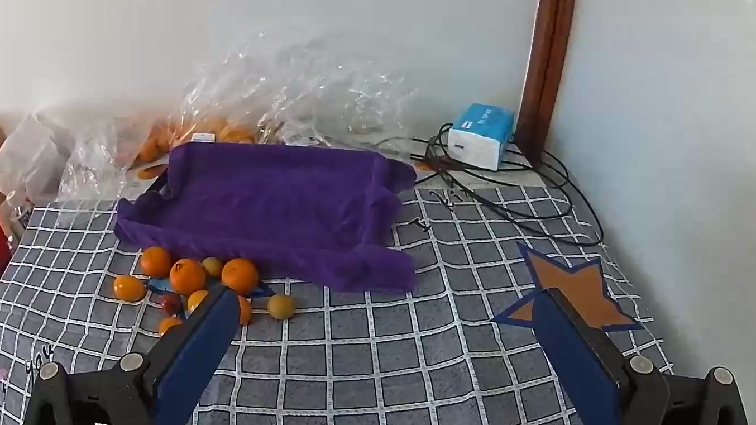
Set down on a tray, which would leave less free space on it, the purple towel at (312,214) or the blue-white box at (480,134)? the purple towel
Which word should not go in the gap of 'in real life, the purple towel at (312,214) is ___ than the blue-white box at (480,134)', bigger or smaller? smaller
